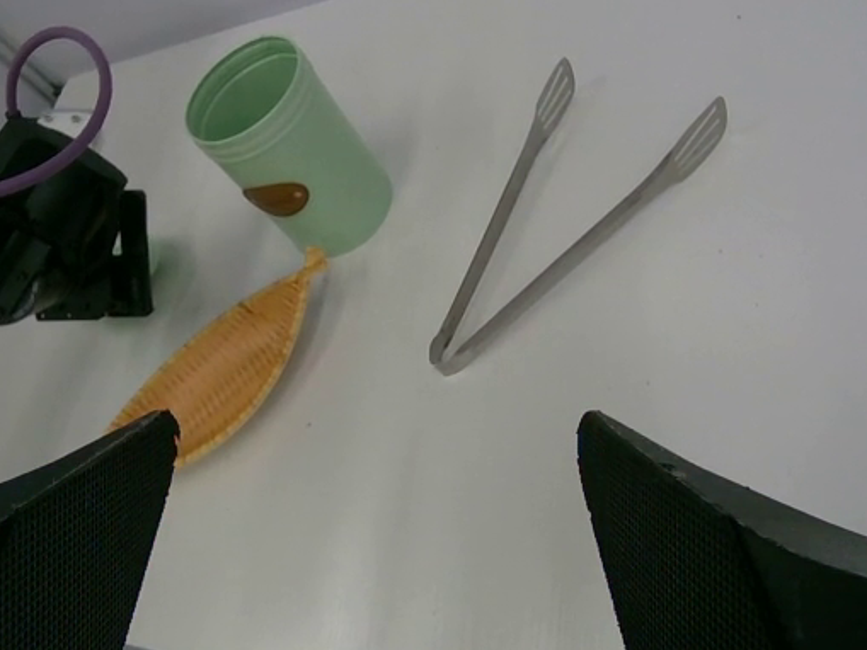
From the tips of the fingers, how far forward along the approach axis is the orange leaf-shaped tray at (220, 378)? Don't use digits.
Twenty-five centimetres.
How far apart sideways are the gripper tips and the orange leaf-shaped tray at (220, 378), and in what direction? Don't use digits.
Left fourteen centimetres.
